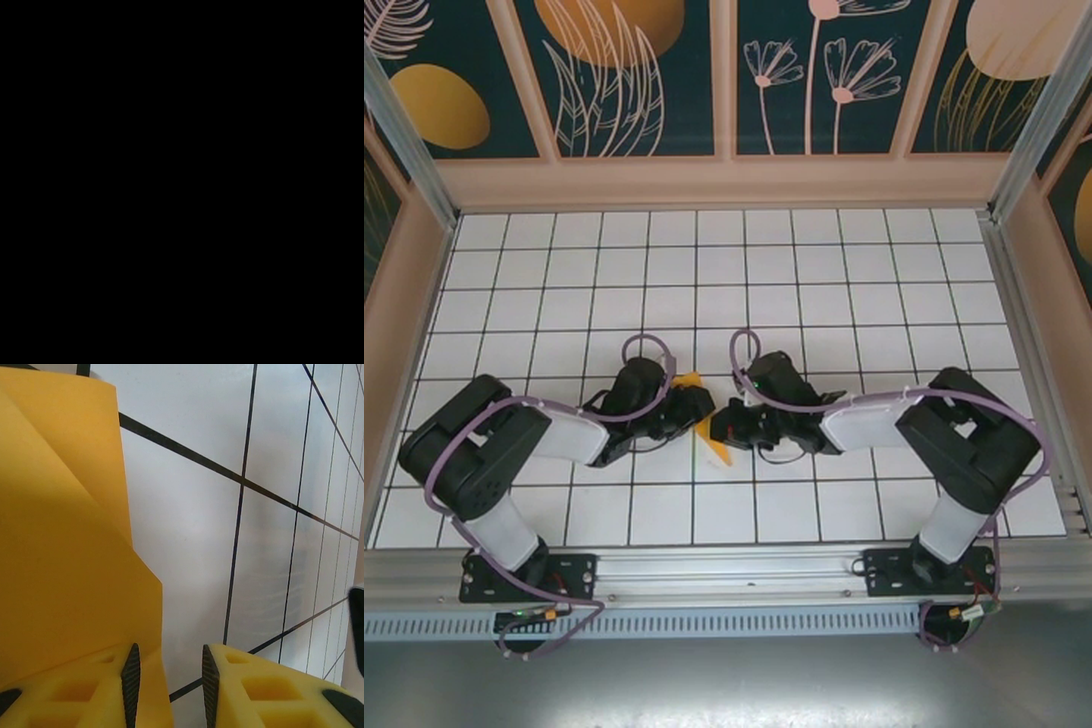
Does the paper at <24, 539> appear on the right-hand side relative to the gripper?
no

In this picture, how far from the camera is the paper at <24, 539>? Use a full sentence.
The camera sees the paper at <24, 539> at a depth of 2.6 inches.

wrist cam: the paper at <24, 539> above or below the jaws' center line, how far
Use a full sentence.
In the eye-in-hand camera, the up/down gap between the gripper's aim and the paper at <24, 539> is 1.8 inches up.

